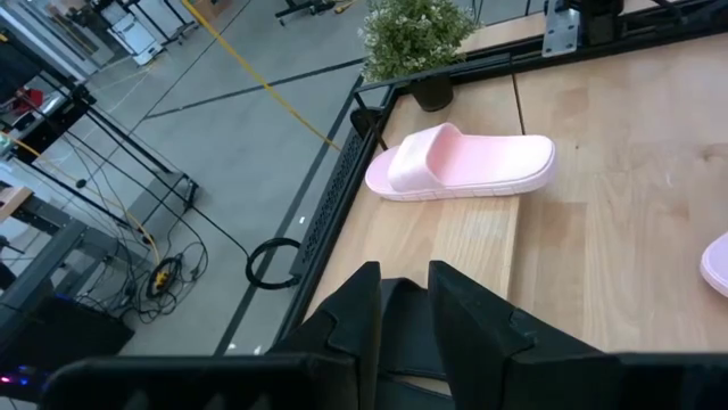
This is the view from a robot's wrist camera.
the spot at <106, 96> or the spot at <694, 335> in front = spot at <694, 335>
depth at the spot at <226, 117> (m) = 3.37
farther target (the spot at <296, 183>, the spot at <631, 133>) = spot at <296, 183>
depth at the spot at <58, 115> (m) = 2.17
the spot at <296, 183> to the spot at <226, 117> dist (m) = 1.58
estimated 3D distance, the spot at <58, 115> to the spot at <106, 96> (m) = 3.79
the spot at <174, 240> distance from lens (m) = 2.47
